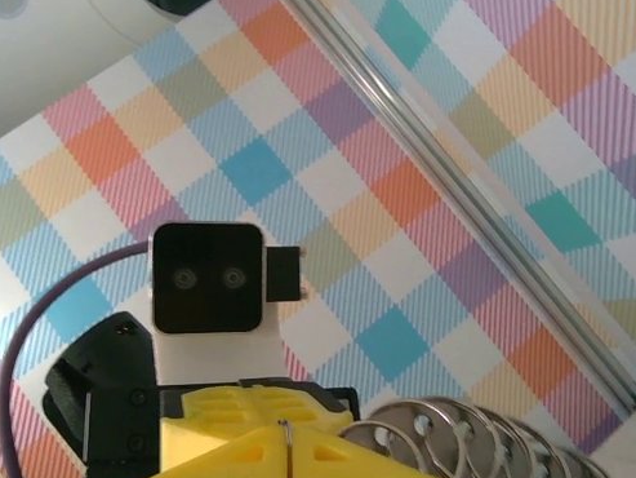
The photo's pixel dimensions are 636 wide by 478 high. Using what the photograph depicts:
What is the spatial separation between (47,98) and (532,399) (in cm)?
245.5

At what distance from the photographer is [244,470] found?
0.234 ft

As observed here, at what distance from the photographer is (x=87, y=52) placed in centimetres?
235.5

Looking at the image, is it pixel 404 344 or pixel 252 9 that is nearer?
pixel 404 344

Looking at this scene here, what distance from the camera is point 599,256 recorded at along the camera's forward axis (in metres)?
0.704

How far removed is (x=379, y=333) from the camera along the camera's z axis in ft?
2.613

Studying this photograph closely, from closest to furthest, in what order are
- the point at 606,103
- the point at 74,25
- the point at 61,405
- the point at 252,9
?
the point at 61,405, the point at 606,103, the point at 252,9, the point at 74,25

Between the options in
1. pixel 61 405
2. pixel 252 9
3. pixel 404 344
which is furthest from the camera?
pixel 252 9

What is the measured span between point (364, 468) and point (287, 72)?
852mm

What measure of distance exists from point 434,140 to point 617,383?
47.9cm

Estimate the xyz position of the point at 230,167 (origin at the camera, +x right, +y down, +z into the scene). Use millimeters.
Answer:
(-142, -115, 817)

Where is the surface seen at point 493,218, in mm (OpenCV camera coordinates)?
(280, -31, 836)

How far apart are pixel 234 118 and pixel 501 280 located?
0.511 meters

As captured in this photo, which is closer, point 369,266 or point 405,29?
point 405,29

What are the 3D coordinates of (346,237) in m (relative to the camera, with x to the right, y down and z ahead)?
(0.044, -0.002, 0.821)

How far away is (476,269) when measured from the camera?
843mm

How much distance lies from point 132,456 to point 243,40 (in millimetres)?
813

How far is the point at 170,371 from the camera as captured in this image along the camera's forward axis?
0.606 feet

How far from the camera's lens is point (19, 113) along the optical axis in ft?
7.615

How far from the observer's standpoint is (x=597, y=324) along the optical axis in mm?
799

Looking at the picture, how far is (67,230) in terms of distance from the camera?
2.482 ft

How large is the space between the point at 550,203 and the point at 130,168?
622mm
